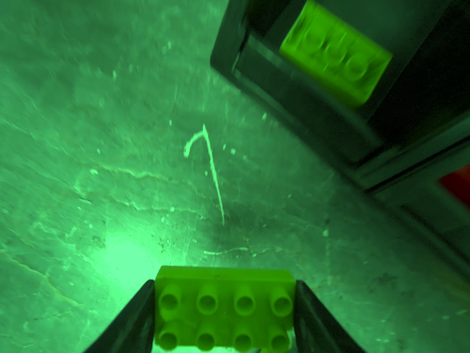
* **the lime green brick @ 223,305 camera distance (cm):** 8
